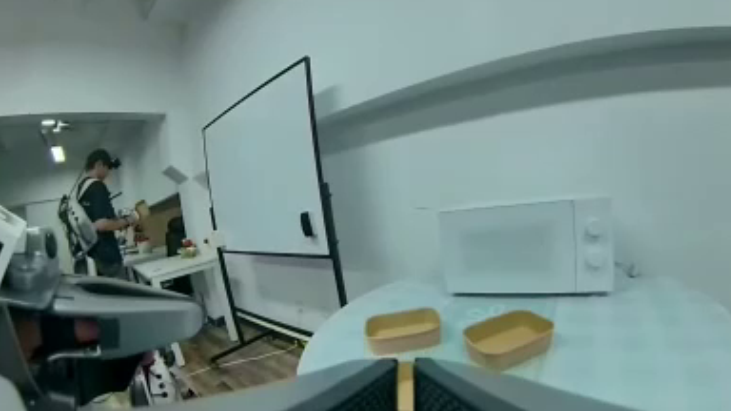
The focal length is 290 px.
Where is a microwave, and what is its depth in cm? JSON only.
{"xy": [533, 246], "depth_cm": 70.0}
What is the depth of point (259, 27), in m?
1.516
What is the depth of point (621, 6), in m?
0.634
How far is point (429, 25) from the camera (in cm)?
97.3
